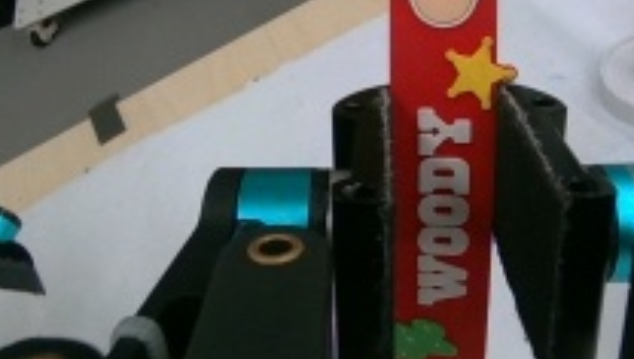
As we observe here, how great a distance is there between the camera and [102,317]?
35.9cm

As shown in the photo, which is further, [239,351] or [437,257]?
[437,257]

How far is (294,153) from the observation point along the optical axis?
15.22 inches

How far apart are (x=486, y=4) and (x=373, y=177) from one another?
3.4 cm

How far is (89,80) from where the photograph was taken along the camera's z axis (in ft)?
5.63

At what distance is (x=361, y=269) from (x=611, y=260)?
2.9cm

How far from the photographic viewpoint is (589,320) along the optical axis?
3.08 inches

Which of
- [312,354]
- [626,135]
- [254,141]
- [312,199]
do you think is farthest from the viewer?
[254,141]

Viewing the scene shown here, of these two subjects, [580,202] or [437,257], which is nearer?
[580,202]

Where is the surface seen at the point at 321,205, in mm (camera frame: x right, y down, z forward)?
(1, 3, 84)

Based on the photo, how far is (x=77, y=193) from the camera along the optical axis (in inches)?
16.93

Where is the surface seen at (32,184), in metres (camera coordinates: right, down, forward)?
(-0.196, 0.002, 0.479)

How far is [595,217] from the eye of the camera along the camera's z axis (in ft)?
0.24

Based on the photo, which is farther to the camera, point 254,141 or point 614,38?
point 254,141

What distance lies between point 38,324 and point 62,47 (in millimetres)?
1658

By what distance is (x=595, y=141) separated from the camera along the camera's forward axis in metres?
0.32

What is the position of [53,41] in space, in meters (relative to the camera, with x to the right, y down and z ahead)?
(-0.741, -0.396, 1.913)

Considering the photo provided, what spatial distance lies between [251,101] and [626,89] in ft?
0.74

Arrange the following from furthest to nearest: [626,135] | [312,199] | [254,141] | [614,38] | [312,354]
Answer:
[254,141]
[614,38]
[626,135]
[312,199]
[312,354]

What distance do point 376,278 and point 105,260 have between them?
0.33 metres

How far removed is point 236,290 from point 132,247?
0.33 meters

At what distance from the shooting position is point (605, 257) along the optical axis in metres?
0.07

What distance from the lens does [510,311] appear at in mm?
282
